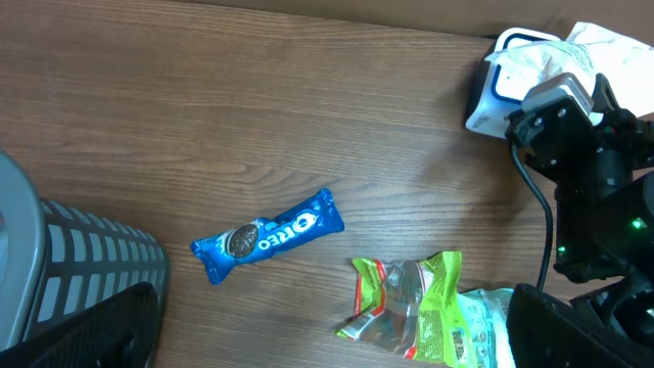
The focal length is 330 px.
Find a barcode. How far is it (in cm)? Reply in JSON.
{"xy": [353, 330], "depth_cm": 39.5}
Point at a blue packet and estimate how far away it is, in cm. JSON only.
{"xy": [267, 236], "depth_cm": 42.6}
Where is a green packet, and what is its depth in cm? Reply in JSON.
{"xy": [434, 325], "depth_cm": 40.4}
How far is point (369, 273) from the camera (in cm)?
43.3
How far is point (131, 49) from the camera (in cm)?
51.3
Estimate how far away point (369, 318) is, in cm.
40.4
